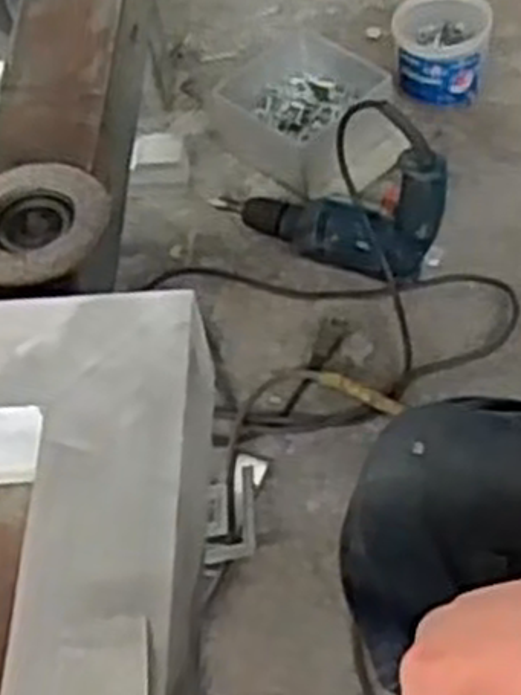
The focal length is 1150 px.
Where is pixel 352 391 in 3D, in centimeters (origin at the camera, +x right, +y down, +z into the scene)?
(9.4, 4.6, 117.0)

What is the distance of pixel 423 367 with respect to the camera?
1.21 m

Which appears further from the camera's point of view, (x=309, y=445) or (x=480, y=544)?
(x=309, y=445)

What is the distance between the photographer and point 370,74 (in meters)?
1.44

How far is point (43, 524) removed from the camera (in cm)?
50.4

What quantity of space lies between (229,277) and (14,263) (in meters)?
0.60

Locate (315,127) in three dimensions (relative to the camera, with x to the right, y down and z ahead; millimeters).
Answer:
(67, -262, 1405)

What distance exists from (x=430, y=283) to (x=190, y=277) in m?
0.27

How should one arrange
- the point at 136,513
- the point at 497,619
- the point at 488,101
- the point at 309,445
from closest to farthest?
the point at 497,619
the point at 136,513
the point at 309,445
the point at 488,101

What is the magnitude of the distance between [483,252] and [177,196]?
361 millimetres

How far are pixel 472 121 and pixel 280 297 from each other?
35.8 centimetres

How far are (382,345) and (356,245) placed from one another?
0.11 meters

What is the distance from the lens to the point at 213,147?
144.3cm

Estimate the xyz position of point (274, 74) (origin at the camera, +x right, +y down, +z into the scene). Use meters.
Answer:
(0.018, -0.342, 1.480)

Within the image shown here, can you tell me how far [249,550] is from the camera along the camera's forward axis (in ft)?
3.51

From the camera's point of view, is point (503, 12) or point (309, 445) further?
point (503, 12)

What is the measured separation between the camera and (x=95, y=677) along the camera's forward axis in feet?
1.44

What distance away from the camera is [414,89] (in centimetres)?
146.0

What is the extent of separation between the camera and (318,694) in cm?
98.0

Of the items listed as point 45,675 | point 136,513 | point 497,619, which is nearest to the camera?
point 497,619

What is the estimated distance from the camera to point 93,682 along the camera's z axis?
438 mm

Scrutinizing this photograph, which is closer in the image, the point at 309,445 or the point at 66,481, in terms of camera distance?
the point at 66,481

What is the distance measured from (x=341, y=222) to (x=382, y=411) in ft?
0.72
